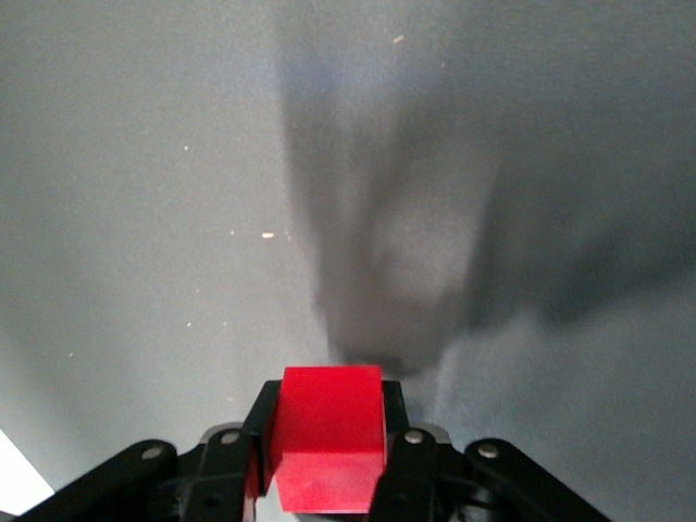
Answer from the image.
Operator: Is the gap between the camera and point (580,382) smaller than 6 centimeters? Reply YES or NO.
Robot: NO
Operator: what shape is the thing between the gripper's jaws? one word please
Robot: cube
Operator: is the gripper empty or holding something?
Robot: it's holding a block between its jaws.
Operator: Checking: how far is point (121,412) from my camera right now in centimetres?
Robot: Its depth is about 26.2 centimeters.
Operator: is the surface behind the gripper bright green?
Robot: no, it's grey
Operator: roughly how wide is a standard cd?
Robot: a standard cd is about 12 cm across.
